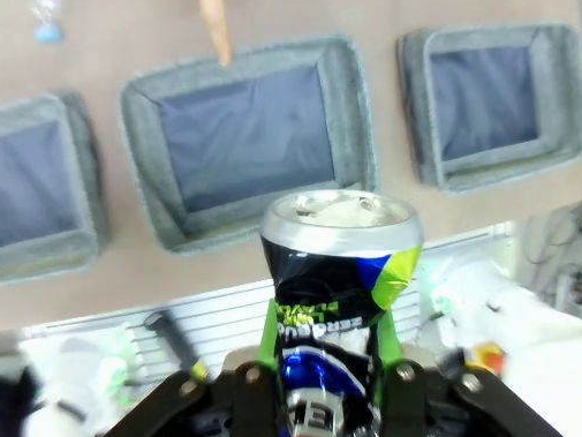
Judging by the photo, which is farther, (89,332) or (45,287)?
(89,332)

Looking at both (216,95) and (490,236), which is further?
(490,236)

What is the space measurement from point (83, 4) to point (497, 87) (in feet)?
2.004

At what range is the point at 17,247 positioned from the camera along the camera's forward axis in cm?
52.6

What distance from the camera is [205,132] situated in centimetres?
52.6

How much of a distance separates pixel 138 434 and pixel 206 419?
1.9cm

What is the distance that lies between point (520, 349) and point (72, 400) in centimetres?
72.3

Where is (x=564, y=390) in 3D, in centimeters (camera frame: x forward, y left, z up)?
(45.2, -37.2, -23.8)

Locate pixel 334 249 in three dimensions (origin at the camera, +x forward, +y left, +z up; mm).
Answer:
(108, -11, -8)

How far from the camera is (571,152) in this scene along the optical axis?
56.5 cm

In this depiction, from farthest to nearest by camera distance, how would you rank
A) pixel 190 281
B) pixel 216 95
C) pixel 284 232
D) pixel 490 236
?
pixel 490 236
pixel 190 281
pixel 216 95
pixel 284 232

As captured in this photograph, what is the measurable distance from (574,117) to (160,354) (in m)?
0.854

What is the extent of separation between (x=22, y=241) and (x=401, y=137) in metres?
0.574

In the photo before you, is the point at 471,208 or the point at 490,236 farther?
the point at 490,236

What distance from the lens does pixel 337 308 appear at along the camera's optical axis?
0.113 m

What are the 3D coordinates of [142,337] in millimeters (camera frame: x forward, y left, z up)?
(747, 286, -227)

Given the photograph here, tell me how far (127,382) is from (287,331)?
0.761 meters

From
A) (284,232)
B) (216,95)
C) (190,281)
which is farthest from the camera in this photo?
(190,281)

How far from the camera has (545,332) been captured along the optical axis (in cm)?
55.0

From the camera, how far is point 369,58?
0.537 metres

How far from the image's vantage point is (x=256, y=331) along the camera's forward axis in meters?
0.786

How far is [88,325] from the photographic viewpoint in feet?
2.375

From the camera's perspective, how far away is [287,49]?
50.1 centimetres
